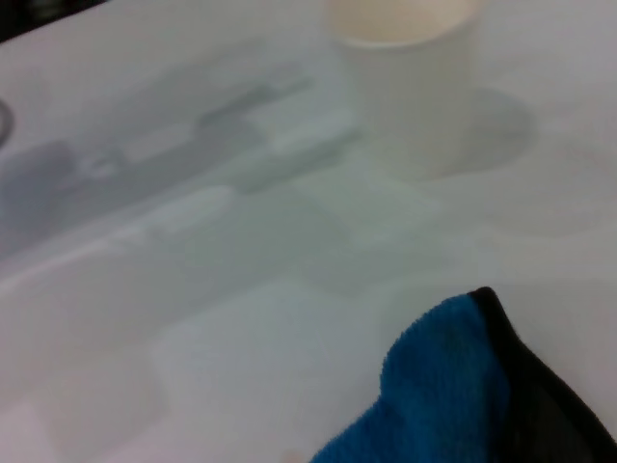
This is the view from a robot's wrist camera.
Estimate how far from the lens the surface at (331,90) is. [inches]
roughly 14.9 inches
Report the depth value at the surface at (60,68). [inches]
roughly 18.0 inches
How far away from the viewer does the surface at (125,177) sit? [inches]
roughly 14.5 inches
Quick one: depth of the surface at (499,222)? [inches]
roughly 11.2 inches
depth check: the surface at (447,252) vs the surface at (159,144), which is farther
the surface at (159,144)
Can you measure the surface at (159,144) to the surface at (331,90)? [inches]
roughly 4.6 inches
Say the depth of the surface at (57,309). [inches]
roughly 12.6 inches
